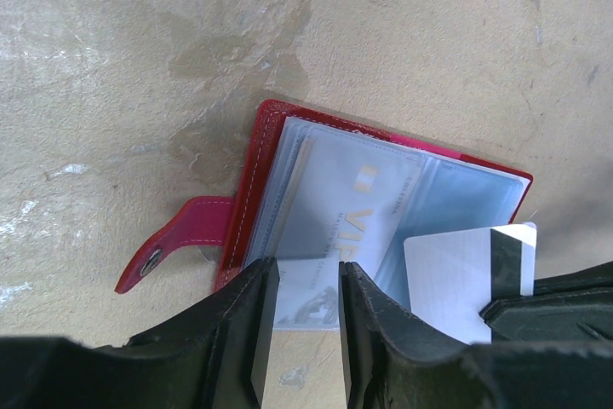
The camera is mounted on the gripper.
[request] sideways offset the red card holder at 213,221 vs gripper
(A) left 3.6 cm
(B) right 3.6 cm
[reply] (A)
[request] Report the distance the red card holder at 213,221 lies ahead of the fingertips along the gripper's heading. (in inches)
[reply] 0.4 in
